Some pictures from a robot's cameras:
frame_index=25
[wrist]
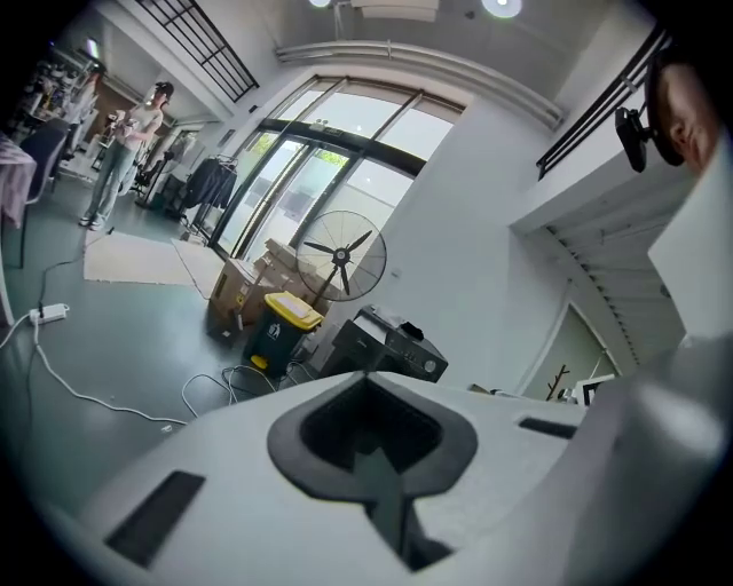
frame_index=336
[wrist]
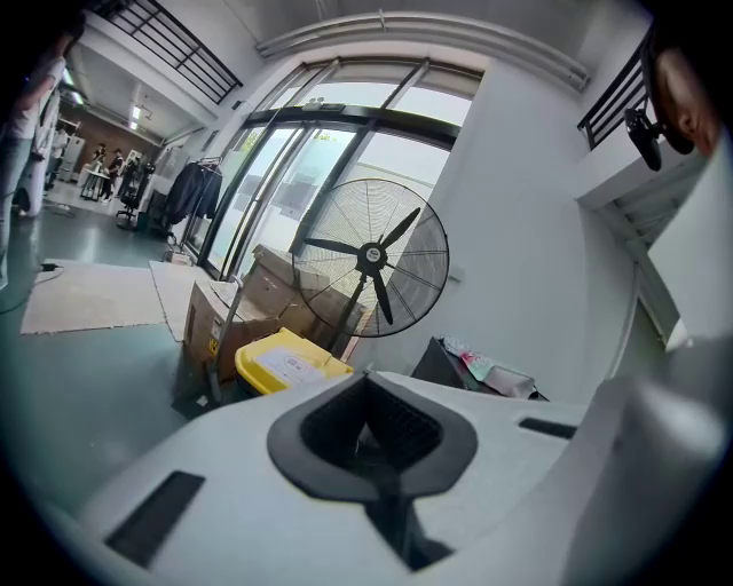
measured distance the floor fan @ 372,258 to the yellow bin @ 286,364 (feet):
1.8
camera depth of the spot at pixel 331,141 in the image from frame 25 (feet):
7.1
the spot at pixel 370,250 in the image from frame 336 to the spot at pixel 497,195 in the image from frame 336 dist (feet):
3.5
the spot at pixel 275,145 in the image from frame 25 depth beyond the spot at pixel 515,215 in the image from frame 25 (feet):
2.6
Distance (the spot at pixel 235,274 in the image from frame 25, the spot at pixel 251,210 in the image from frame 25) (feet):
5.6
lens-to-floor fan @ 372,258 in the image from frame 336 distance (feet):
2.5
